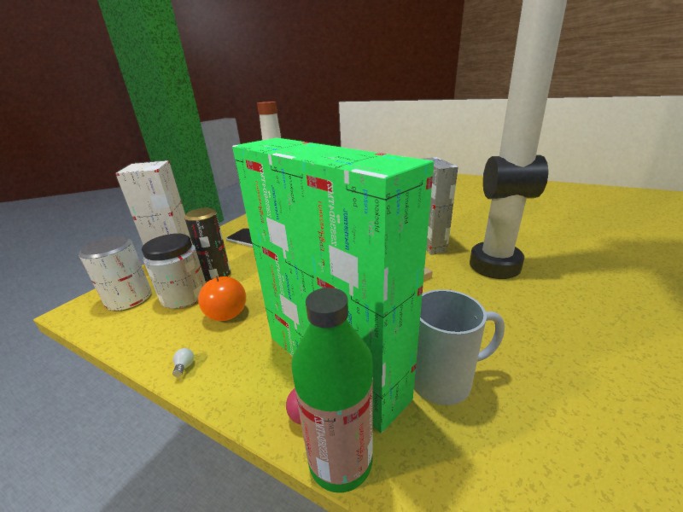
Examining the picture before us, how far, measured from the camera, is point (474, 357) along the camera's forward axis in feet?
1.11

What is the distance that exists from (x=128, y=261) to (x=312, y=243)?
1.299ft

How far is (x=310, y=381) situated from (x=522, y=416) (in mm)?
263

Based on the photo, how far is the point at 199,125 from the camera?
7.159 ft

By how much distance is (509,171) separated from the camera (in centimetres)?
49.9

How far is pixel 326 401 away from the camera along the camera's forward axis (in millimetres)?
233

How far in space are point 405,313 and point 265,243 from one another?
180 millimetres

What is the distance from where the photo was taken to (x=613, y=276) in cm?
56.8

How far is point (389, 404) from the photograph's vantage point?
33.0 cm

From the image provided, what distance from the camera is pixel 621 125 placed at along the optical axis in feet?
3.01

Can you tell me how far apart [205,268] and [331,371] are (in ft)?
1.46

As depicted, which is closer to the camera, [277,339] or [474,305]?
[474,305]

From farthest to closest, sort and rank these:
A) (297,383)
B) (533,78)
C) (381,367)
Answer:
(533,78)
(381,367)
(297,383)

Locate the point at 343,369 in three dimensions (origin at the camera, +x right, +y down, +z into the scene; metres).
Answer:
(0.002, 0.081, 0.229)

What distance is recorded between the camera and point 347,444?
0.851 ft

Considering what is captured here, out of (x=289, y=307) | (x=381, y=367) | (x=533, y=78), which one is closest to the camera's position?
(x=381, y=367)

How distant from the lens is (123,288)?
53.3cm

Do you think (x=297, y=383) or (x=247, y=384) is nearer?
(x=297, y=383)

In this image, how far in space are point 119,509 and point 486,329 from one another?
1.01m

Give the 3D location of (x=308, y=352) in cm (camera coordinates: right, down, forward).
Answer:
(-2.4, 6.9, 23.3)

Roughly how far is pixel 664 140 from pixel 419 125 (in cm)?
68.8

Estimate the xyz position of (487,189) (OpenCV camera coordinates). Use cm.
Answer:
(24.7, -11.3, 54.4)

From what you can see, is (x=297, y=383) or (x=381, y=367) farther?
(x=381, y=367)
